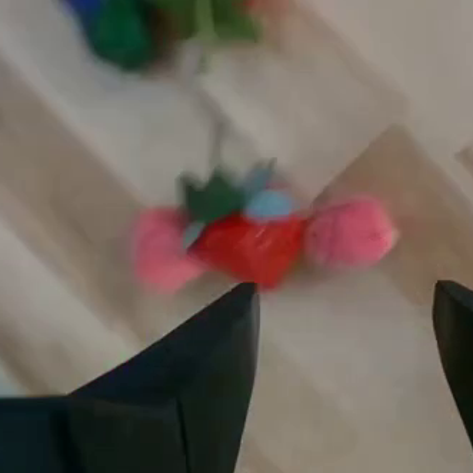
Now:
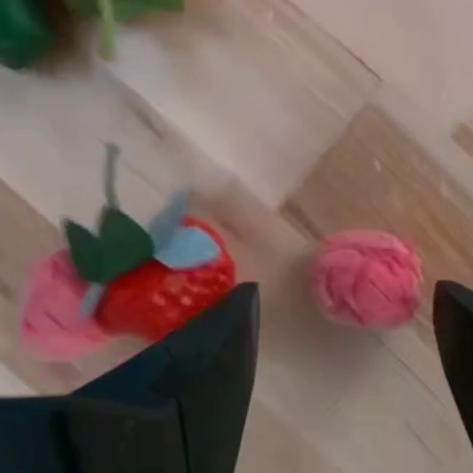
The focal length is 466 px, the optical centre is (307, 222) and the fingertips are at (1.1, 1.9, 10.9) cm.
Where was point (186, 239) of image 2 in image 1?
[269, 198]
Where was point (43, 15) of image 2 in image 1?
[149, 33]
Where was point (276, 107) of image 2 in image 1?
[322, 118]
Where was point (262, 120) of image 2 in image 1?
[313, 127]
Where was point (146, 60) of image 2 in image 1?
[225, 72]
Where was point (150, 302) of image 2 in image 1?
[238, 243]
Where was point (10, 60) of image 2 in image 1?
[122, 62]
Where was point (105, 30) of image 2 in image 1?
[203, 50]
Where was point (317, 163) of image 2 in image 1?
[348, 165]
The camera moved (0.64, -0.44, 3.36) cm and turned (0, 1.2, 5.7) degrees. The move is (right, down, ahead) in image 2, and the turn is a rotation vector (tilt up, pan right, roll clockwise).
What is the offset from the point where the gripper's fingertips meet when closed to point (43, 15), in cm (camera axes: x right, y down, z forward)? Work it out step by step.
Same point in image 1: (149, 33)
Lens distortion: small
With the camera's turn undone = (149, 33) rotated by (0, -1.2, -5.7) degrees = (120, 49)
Parallax in x = 120 - 43 = 77 px
Pixels from centre = 120 - 307 = -187 px
Depth = (focal length * move right - pixels from centre * move ahead) / parallax = (466 * 0.64 - (-187) * 3.36) / 77 = (298.24 - (-628.32)) / 77 = 926.56 / 77 = 12.0 cm
Right of the camera = (x - centre x) * depth / focal length = (43 - 307) * 12.0 / 466 = -6.8 cm
Down from the camera = (y - centre y) * depth / focal length = (15 - 222) * 12.0 / 466 = -5.3 cm
Offset = (right, down, depth) - fingertips = (-6.8, -5.3, 12.0) - (1.1, 1.9, 10.9) = (-7.9, -7.2, 1.1) cm
Between the fingers? no
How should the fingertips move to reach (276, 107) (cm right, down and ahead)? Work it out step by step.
Same point in image 1: (322, 118)
Lens distortion: small
With the camera's turn undone = (322, 118) rotated by (0, -1.2, -5.7) degrees = (302, 118)
Parallax in x = 302 - 276 = 26 px
Pixels from centre = 302 - 307 = -5 px
Depth = (focal length * move right - pixels from centre * move ahead) / parallax = (466 * 0.64 - (-5) * 3.36) / 26 = (298.24 - (-16.8)) / 26 = 315.04 / 26 = 12.1 cm
Right of the camera = (x - centre x) * depth / focal length = (276 - 307) * 12.1 / 466 = -0.8 cm
Down from the camera = (y - centre y) * depth / focal length = (107 - 222) * 12.1 / 466 = -3.0 cm
Offset = (right, down, depth) - fingertips = (-0.8, -3.0, 12.1) - (1.1, 1.9, 10.9) = (-1.9, -4.9, 1.2) cm
Between the fingers? no
